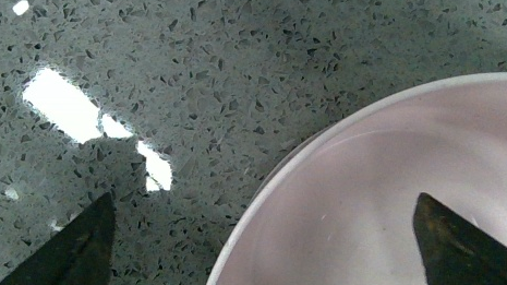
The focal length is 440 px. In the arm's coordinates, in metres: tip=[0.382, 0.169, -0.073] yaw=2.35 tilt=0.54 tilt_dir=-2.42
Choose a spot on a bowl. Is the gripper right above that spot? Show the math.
Bowl: at (318, 281)
Spot straight below the gripper: (245, 188)
Offset right in the picture ≈ 0.021 m
Offset up in the picture ≈ -0.026 m
Picture right, in the arm's axes = (cos(yaw), sin(yaw)) = (cos(2.35), sin(2.35)) = (-0.703, 0.711)
Picture up, in the arm's axes = (-sin(yaw), cos(yaw)) = (-0.711, -0.703)
Move = offset right * picture right + offset up * picture up = 0.021 * (-0.703, 0.711) + (-0.026) * (-0.711, -0.703) = (0.004, 0.033) m
Goal = tip + move = (0.382, 0.169) + (0.004, 0.033) = (0.386, 0.202) m
Length of the move = sqrt(0.004^2 + 0.033^2) = 0.033 m
Lined up (within 0.02 m)? 0.033 >= 0.02, so no
